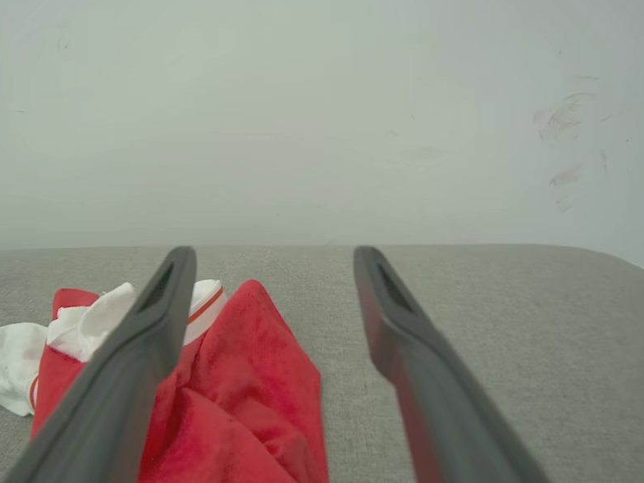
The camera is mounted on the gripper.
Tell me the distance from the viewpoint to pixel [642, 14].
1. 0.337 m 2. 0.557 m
2.
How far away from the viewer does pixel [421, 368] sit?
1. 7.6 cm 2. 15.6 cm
1.
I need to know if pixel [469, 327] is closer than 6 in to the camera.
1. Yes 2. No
2.
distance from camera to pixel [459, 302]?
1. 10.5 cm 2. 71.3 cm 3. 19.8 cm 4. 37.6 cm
4.
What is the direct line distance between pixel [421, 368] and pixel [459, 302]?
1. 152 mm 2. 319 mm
2.
